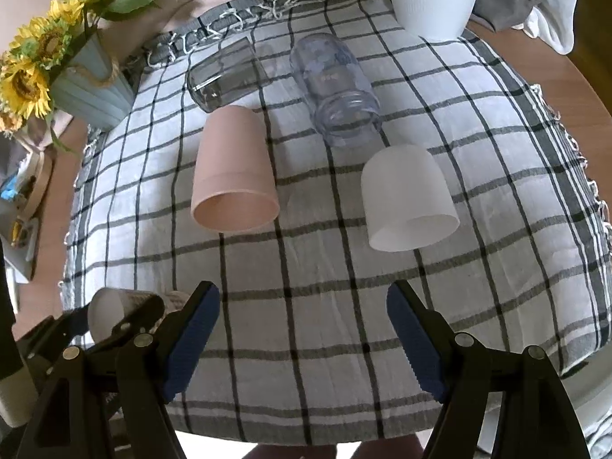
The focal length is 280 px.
**The white cup at (409, 208): which way does the plaid cloth at (304, 359) have to move to get there, right or left?**
Right.

**what move in the camera's directions, left/right, up/down and forward/back, gets the pink cup at (232, 189) to where the plaid cloth at (304, 359) is? Report lengths in m.**
Right by 0.053 meters; down by 0.136 meters; forward by 0.006 meters.

**Compared with 0.04 meters, is the pink cup at (232, 189) wider?**
Yes.

**From what you can see on screen, is the plaid cloth at (304, 359) up or down from the white cup at (409, 208)?**
Down.

